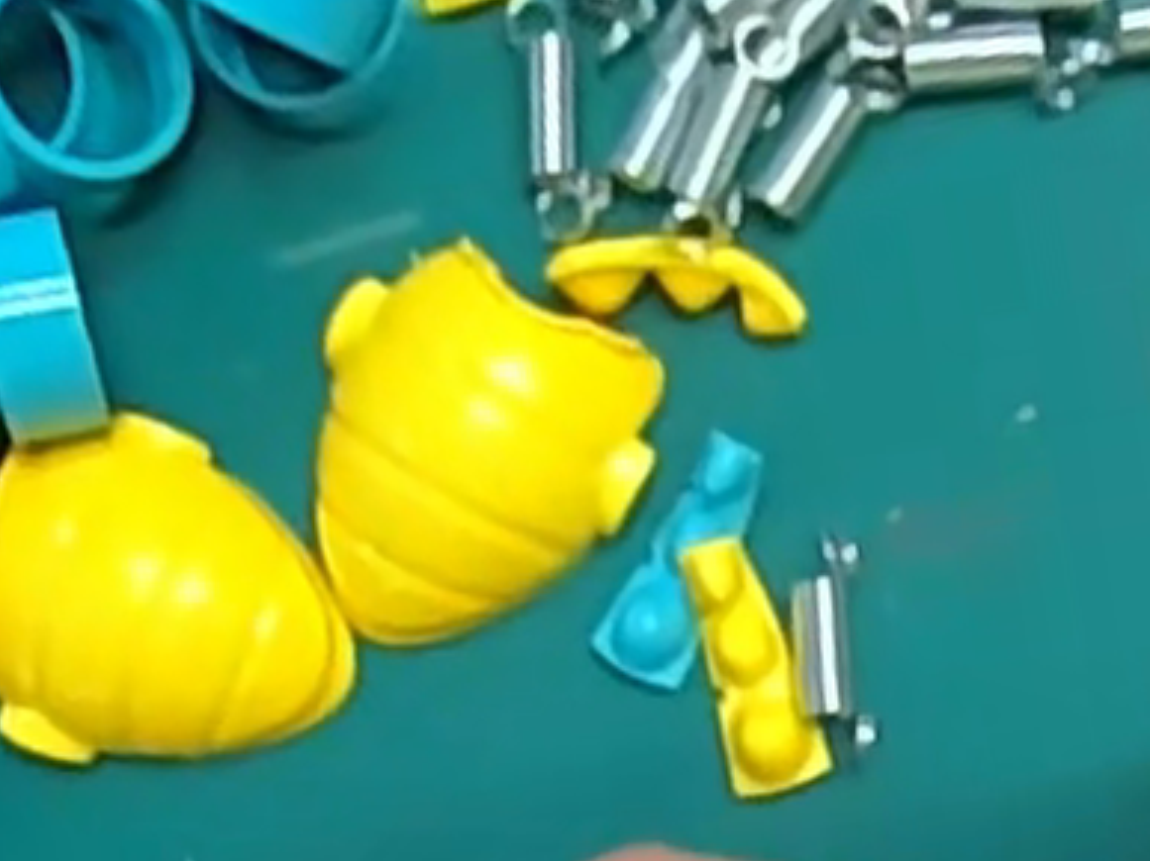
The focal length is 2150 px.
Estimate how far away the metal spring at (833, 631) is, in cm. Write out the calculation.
Endpoints: (825, 536), (845, 751)
Physical size ≈ 2.5 cm
Apparent size = √((845 − 825)² + (751 − 536)²) = 216 px
Distance from the camera = focal length × physical size / apparent size = 2150 × 2.5 / 216 = 24.9 cm
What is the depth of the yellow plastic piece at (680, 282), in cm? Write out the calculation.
Endpoints: (544, 269), (805, 303)
Physical size ≈ 3.0 cm
Apparent size = √((805 − 544)² + (303 − 269)²) = 263 px
Distance from the camera = focal length × physical size / apparent size = 2150 × 3.0 / 263 = 24.5 cm
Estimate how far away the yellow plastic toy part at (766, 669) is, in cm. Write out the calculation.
Endpoints: (723, 538), (786, 793)
Physical size ≈ 3.0 cm
Apparent size = √((786 − 723)² + (793 − 538)²) = 263 px
Distance from the camera = focal length × physical size / apparent size = 2150 × 3.0 / 263 = 24.5 cm
